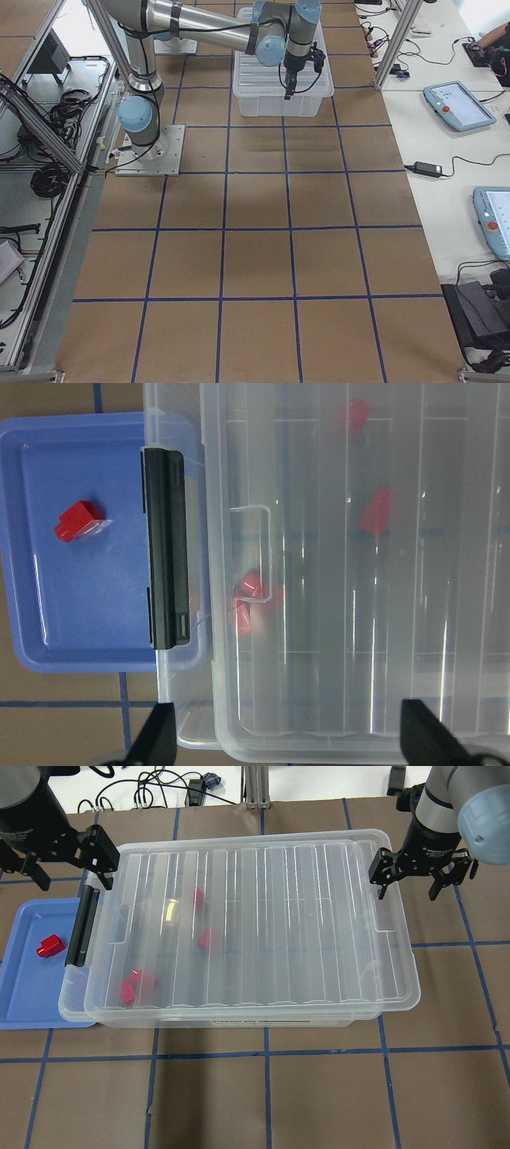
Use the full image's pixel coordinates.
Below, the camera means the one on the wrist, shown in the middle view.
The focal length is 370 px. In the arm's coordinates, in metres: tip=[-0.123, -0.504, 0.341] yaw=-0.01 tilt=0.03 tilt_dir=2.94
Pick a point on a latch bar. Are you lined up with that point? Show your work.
Latch bar: at (168, 570)
Going straight down, the gripper lands at: (276, 592)
Error right in the image ≈ -0.094 m
Error up in the image ≈ 0.047 m
Image right, in the arm's axes = (cos(yaw), sin(yaw)) = (cos(-0.01), sin(-0.01)) = (1.000, -0.010)
Image up, in the arm's axes = (-sin(yaw), cos(yaw)) = (0.010, 1.000)
Move = error right × image right + error up × image up = -0.094 × (1.000, -0.010) + 0.047 × (0.010, 1.000) = (-0.094, 0.048) m
New position = tip + move = (-0.123, -0.504) + (-0.094, 0.048) = (-0.217, -0.456) m
Length of the move = √((-0.094)² + 0.048²) = 0.106 m
Lined up (within 0.02 m)? 0.106 ≥ 0.02, so no
